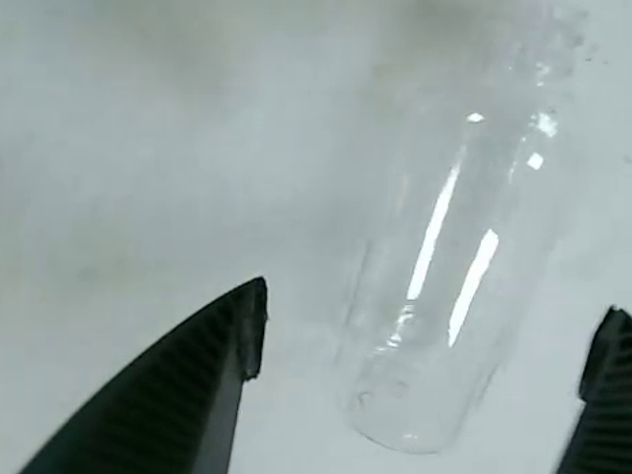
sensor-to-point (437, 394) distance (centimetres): 20
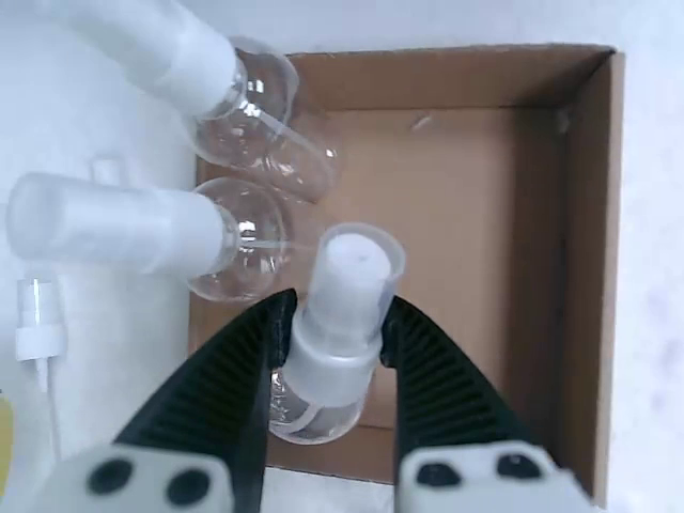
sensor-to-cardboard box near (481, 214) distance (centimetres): 22
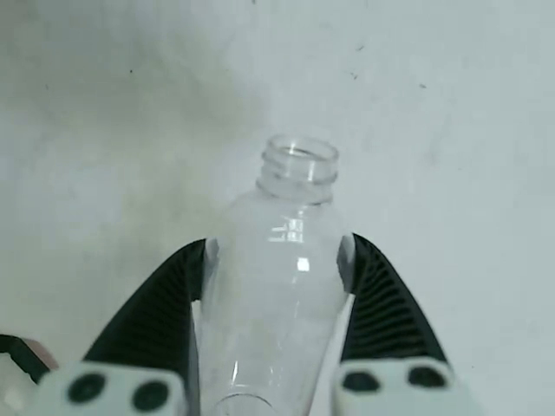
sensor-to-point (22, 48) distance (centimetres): 16
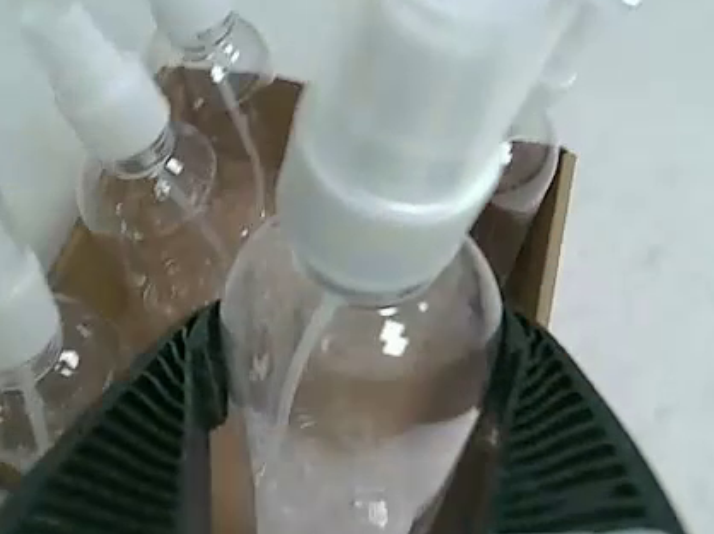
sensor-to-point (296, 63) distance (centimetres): 35
